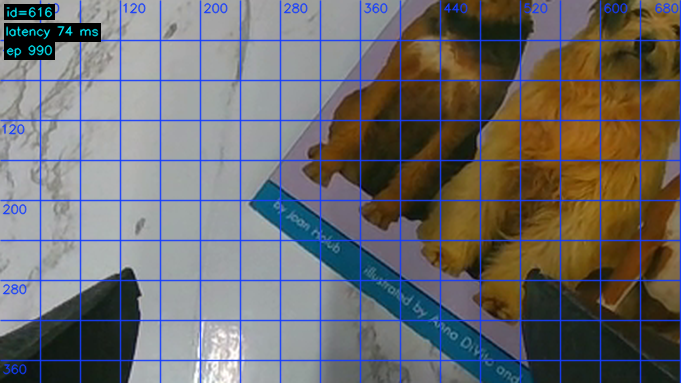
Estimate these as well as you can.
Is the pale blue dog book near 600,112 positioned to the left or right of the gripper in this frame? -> Right.
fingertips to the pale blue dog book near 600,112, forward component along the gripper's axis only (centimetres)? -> 8.9 cm.
